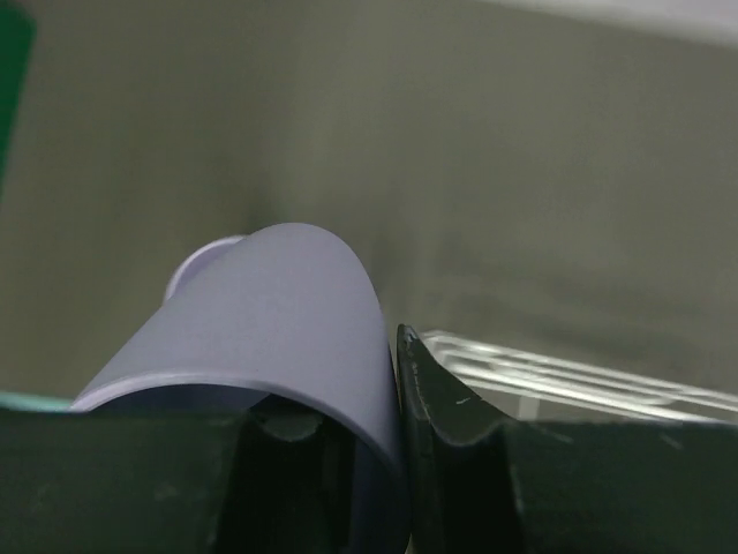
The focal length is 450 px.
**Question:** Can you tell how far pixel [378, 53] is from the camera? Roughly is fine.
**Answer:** 400 mm

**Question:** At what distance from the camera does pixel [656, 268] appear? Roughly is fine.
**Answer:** 401 mm

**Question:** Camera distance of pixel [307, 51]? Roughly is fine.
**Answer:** 400 mm

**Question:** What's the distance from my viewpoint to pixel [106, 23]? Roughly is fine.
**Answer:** 399 mm

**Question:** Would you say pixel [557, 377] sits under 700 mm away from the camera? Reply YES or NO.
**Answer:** YES

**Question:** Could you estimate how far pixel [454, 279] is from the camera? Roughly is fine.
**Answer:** 399 mm

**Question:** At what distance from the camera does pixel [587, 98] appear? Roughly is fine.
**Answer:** 402 mm

